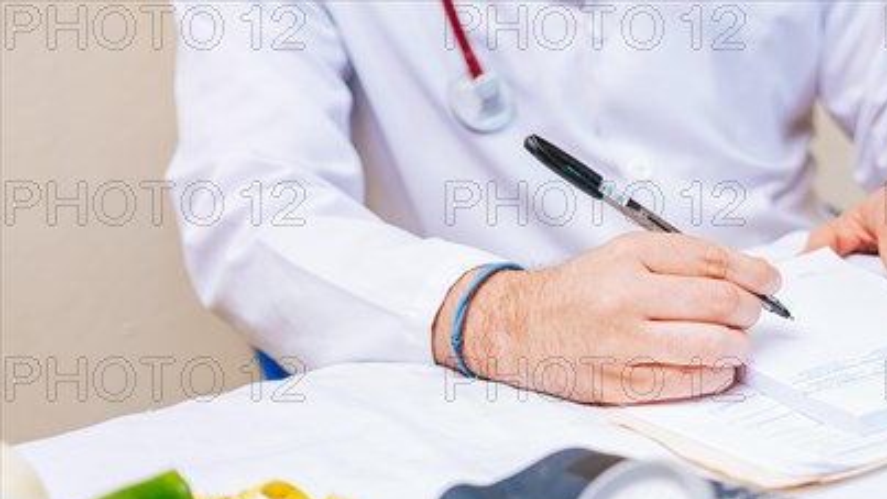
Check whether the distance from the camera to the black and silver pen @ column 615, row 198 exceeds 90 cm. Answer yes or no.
yes
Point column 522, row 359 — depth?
116.4 cm
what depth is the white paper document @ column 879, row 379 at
110.8 cm
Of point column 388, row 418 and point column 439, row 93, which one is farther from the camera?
point column 439, row 93
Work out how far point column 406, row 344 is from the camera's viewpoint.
122.0 cm
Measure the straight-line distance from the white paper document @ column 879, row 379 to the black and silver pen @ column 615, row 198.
20.1 cm
